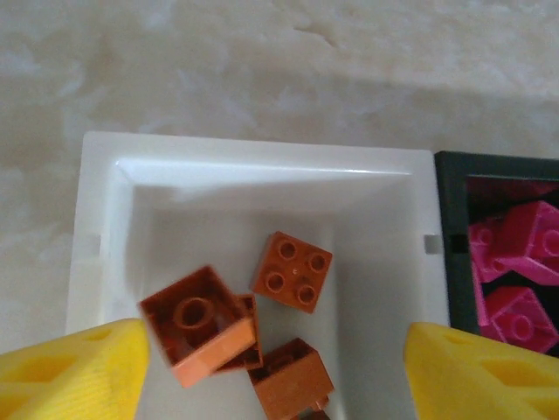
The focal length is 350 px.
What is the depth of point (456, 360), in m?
0.07
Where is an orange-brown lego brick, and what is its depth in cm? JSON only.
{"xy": [292, 384], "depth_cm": 14.6}
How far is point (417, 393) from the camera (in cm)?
8.8
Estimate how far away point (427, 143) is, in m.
0.22
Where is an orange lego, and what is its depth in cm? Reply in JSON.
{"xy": [292, 271], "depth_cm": 16.6}
